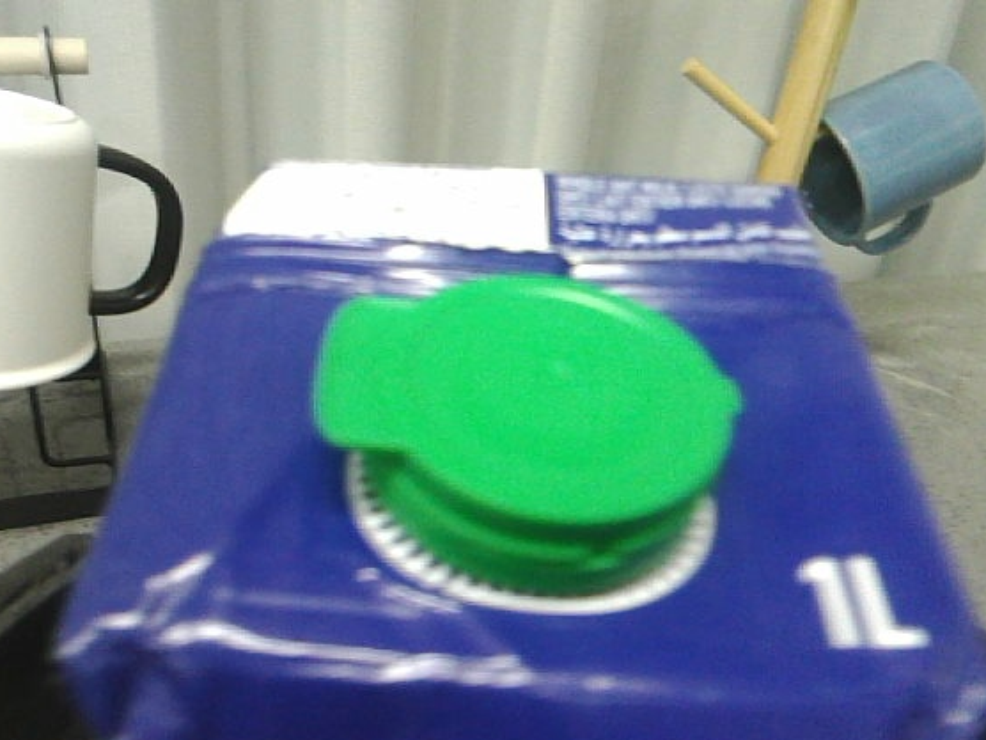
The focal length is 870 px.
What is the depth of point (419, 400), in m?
0.067
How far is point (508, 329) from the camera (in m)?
0.073
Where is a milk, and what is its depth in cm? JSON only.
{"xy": [524, 602], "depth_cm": 6.5}
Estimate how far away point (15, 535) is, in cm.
34.6
